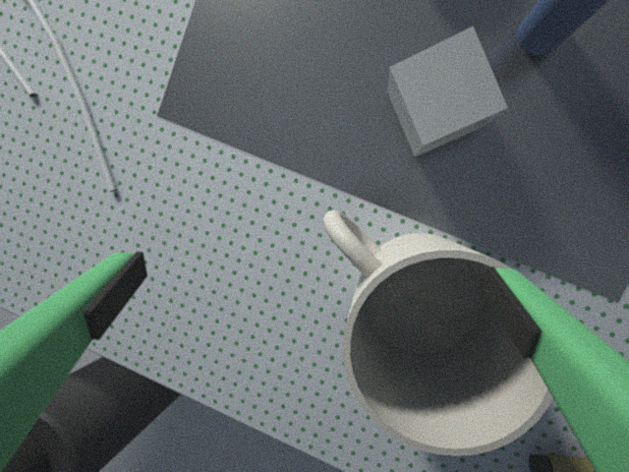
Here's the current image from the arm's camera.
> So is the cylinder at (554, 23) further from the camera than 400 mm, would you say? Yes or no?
No
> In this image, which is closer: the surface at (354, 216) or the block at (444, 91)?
The block at (444, 91)
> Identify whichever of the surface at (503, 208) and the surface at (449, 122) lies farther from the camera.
The surface at (503, 208)
